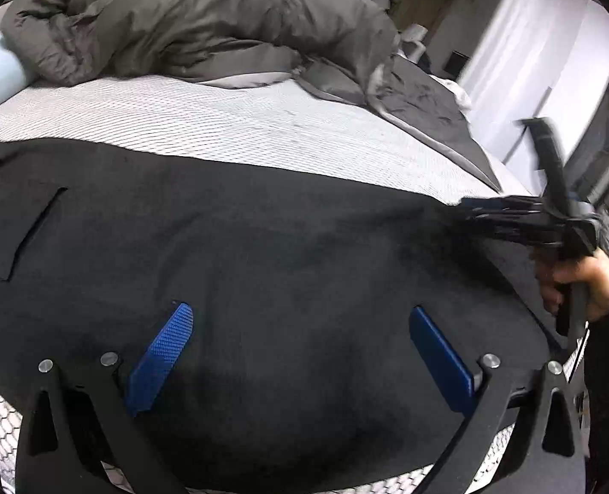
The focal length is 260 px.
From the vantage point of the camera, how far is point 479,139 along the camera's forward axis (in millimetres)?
1721

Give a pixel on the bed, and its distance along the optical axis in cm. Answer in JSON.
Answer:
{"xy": [222, 118], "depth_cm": 35.7}

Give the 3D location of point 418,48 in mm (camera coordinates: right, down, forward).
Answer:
(1104, -1867, 1767)

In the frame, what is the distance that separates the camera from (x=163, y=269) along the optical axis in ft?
0.523

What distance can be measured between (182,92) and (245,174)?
0.976 feet

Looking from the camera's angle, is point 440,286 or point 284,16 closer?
point 440,286

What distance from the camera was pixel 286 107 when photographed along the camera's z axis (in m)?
0.474

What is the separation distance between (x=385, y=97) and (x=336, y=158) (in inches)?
17.29

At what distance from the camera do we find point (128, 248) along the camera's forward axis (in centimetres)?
16.2

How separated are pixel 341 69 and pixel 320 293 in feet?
2.225

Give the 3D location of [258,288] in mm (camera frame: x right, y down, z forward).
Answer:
(-31, 28, 174)

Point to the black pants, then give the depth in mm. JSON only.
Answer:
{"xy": [265, 233], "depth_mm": 212}

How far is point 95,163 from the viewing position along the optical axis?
0.660ft

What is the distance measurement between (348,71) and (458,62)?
10.053ft

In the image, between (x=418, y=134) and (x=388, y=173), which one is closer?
(x=388, y=173)

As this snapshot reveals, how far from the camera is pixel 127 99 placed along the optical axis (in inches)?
12.21

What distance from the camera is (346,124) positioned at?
51.3 cm

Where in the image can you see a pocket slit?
(31, 230)

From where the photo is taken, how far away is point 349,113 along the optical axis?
57.9cm

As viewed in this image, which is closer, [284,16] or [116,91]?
[116,91]

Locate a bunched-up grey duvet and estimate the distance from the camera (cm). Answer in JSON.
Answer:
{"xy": [205, 24], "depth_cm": 36.5}
